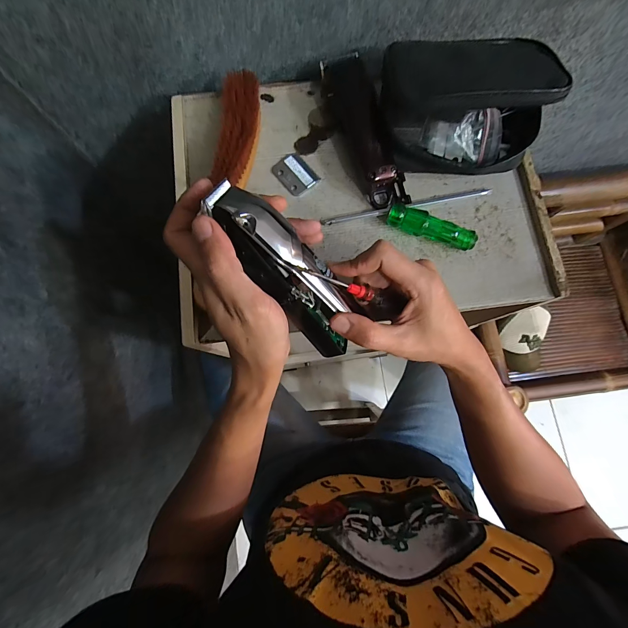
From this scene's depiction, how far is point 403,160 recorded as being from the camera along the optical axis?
33.7cm

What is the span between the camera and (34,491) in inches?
14.51

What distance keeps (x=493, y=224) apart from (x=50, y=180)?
0.618m

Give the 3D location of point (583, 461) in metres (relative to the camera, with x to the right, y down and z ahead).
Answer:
(1.150, 0.629, 1.356)

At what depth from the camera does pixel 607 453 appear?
51.75 inches

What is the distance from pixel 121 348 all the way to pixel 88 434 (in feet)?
0.536

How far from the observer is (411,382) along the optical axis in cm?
69.0

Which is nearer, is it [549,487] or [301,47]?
[549,487]

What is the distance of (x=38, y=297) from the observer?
42.4 centimetres

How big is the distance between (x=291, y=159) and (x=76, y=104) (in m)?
0.298

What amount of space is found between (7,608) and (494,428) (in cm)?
52.2

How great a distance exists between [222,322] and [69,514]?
0.406 metres

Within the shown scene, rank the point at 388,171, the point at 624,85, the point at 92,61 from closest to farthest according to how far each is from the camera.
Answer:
1. the point at 388,171
2. the point at 92,61
3. the point at 624,85

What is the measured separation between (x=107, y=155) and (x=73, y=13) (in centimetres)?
20.8

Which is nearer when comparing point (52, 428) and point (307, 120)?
point (307, 120)

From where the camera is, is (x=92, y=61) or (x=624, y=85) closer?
(x=92, y=61)

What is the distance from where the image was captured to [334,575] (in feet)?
0.759

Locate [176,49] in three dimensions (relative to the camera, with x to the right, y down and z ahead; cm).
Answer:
(-15.4, -29.7, 35.7)

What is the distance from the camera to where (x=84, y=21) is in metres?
0.321

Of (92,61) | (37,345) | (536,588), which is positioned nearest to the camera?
(536,588)

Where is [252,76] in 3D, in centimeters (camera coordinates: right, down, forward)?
(-6.7, -25.6, 34.3)

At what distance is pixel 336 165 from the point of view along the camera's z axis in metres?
0.361

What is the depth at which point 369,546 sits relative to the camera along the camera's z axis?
27.5 centimetres
